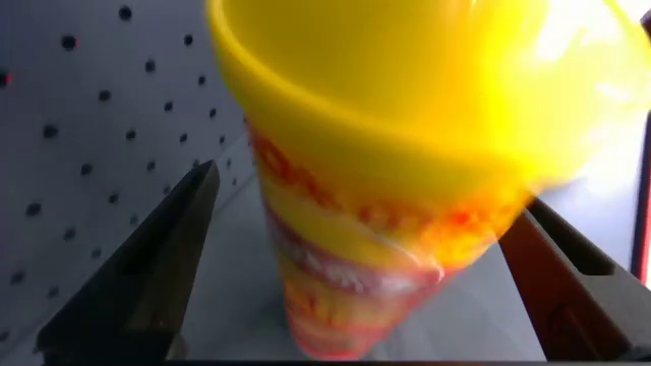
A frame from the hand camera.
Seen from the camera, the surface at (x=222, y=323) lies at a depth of 22 centimetres.
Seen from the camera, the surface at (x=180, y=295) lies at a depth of 9 centimetres.
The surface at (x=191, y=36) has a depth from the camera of 18 centimetres.
